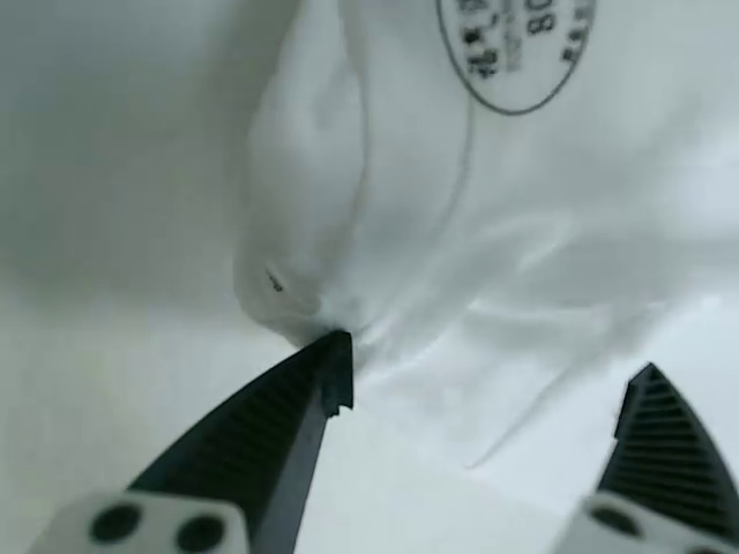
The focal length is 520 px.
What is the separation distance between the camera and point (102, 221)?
4.81 inches

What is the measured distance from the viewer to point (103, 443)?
14.6 cm

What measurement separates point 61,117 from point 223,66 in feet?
0.119

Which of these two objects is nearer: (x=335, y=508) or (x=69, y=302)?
(x=69, y=302)

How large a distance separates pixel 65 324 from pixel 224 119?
0.067 m

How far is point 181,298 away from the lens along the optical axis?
0.131m

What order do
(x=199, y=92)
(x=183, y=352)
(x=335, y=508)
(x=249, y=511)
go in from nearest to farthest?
(x=249, y=511), (x=199, y=92), (x=183, y=352), (x=335, y=508)

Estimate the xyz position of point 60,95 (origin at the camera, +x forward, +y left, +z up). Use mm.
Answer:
(110, 68, 38)

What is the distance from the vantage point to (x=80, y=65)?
0.107 metres

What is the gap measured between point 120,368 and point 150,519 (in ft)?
0.215

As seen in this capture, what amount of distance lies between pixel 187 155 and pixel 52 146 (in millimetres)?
28

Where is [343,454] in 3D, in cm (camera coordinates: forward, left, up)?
(15.8, 1.2, -5.4)

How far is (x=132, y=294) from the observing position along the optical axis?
13.0 cm

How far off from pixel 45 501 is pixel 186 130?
0.387 ft

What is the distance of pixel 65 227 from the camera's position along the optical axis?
12.2cm

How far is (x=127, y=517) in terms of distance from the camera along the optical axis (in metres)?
0.083

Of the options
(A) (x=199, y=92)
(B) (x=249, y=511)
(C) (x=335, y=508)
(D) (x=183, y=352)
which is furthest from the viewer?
(C) (x=335, y=508)

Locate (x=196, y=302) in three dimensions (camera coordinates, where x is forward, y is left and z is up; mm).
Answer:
(132, 47, -6)

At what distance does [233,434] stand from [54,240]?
0.064 meters

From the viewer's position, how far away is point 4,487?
0.468 feet

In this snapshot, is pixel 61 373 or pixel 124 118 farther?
pixel 61 373

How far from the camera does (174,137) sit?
0.115m

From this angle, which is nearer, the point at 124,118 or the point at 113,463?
the point at 124,118
